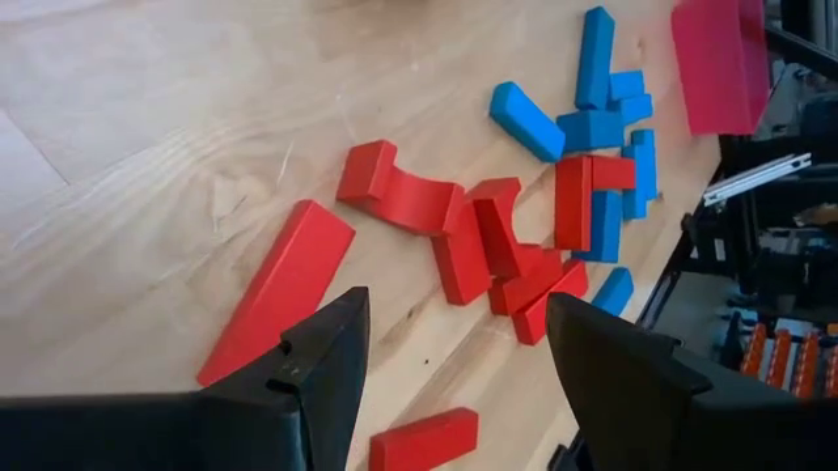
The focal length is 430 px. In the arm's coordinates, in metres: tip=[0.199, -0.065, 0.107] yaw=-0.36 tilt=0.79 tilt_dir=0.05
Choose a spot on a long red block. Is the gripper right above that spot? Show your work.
Long red block: at (283, 288)
Spot straight below the gripper: (280, 271)
Error right in the picture ~ 0.002 m
Error up in the picture ~ -0.007 m
Picture right, in the arm's axes = (cos(yaw), sin(yaw)) = (cos(-0.36), sin(-0.36)) = (0.936, -0.352)
Picture up, in the arm's axes = (-sin(yaw), cos(yaw)) = (0.352, 0.936)
Move = error right * picture right + error up * picture up = 0.002 * (0.936, -0.352) + (-0.007) * (0.352, 0.936) = (-0.001, -0.007) m
New position = tip + move = (0.199, -0.065) + (-0.001, -0.007) = (0.198, -0.072) m
Distance to move = sqrt((-0.001)**2 + (-0.007)**2) = 0.007 m
Lined up (within 0.02 m)? 0.007 < 0.02, so yes
